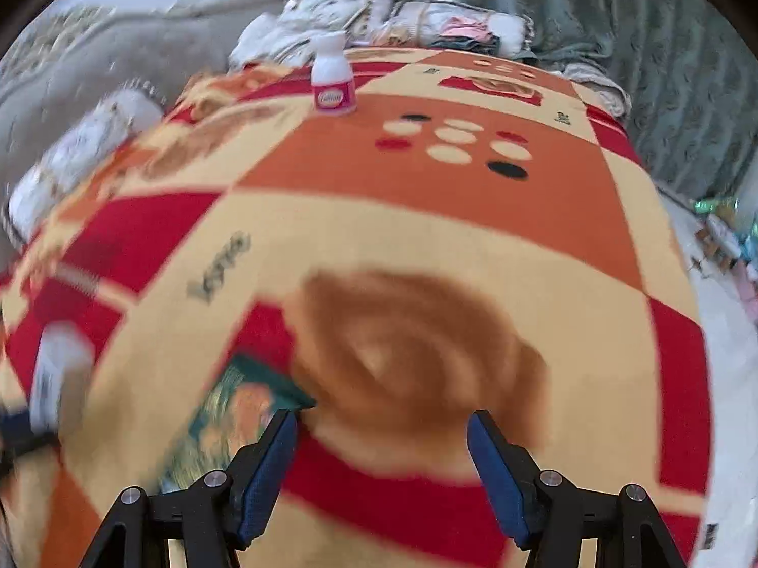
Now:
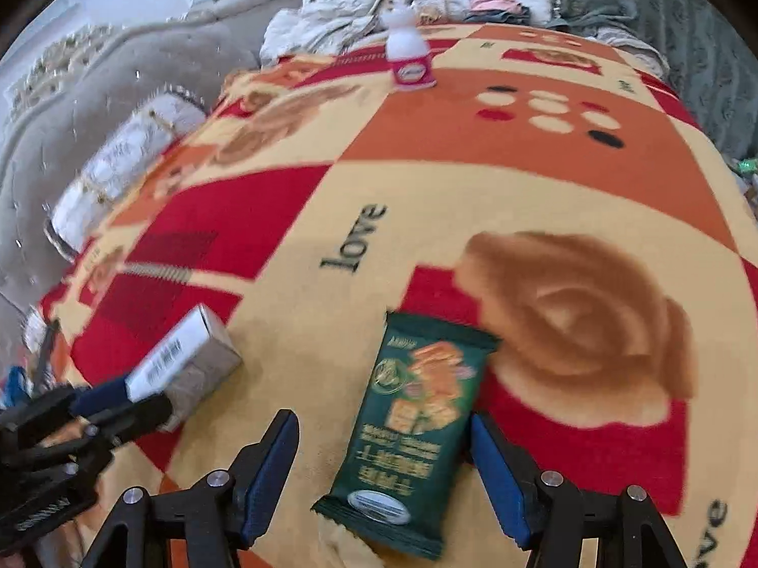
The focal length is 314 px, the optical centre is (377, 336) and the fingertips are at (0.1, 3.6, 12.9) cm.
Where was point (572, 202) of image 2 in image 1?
[433, 236]
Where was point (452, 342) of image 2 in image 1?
[266, 378]
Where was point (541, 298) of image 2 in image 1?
[363, 339]
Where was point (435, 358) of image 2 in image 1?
[248, 392]
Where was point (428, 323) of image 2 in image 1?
[251, 356]
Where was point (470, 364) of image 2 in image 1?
[276, 401]
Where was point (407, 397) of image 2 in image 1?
[218, 429]
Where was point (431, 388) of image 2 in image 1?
[238, 423]
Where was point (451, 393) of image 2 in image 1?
[252, 430]
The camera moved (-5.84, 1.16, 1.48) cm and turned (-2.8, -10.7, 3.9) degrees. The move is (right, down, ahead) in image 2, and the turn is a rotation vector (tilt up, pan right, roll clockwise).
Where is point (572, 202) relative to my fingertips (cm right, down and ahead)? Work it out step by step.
In image 1: (433, 236)
Lens distortion: too large to triangulate
Estimated depth ≈ 15.4 cm
Right of the camera ≈ 12.1 cm
Down from the camera ≈ -8.4 cm
From the fingertips = (right, down, depth) − fingertips = (12.1, -8.4, 15.4) − (0.1, 3.6, 12.9) = (12.0, -12.0, 2.5) cm
Between the fingers? no
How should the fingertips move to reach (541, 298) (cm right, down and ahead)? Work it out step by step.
In image 1: (363, 339)
Lens distortion: too large to triangulate
Estimated depth ≈ 13.5 cm
Right of the camera ≈ 7.9 cm
Down from the camera ≈ -1.8 cm
From the fingertips = (right, down, depth) − fingertips = (7.9, -1.8, 13.5) − (0.1, 3.6, 12.9) = (7.8, -5.4, 0.6) cm
Between the fingers? no
